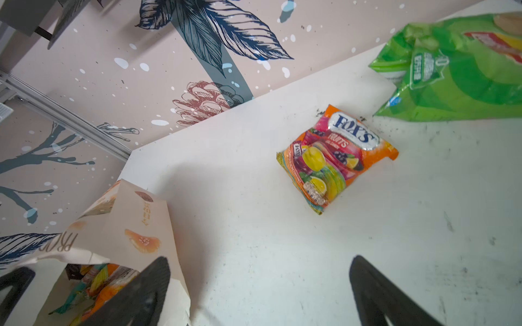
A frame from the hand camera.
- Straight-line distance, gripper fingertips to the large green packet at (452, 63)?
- 29.2 cm
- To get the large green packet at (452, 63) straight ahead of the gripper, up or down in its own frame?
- up
